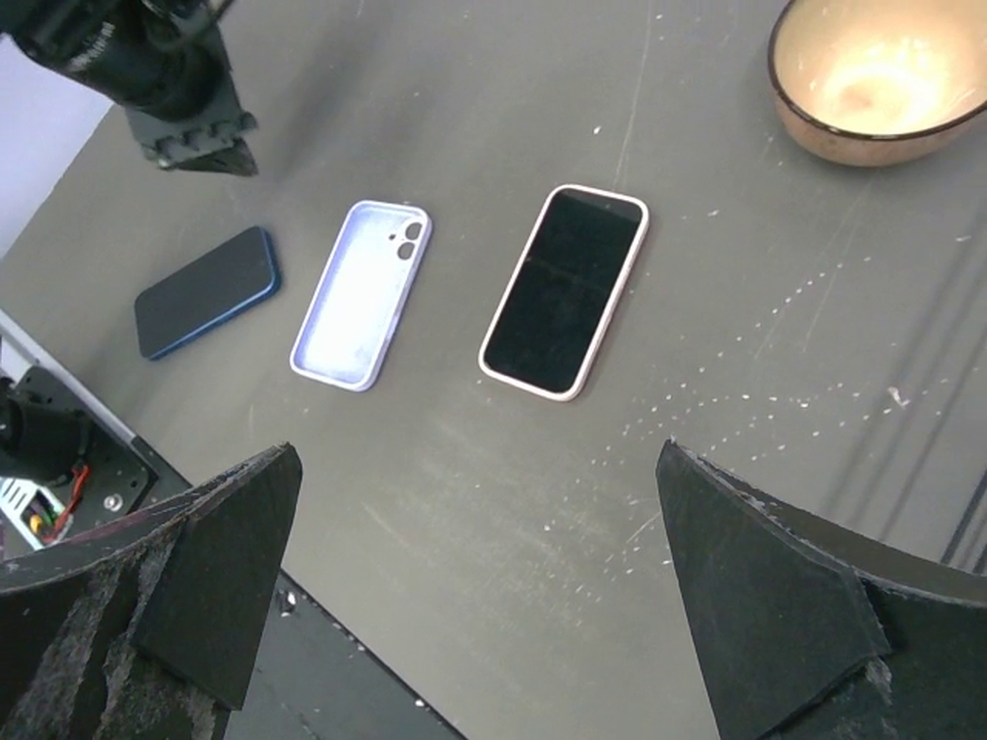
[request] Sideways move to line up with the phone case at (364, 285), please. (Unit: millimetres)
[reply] left by 97 millimetres
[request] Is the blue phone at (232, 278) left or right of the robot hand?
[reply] left
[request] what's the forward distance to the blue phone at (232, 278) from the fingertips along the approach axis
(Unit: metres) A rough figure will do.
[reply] roughly 0.32 metres
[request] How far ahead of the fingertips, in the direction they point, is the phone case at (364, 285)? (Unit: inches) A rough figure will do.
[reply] roughly 11 inches
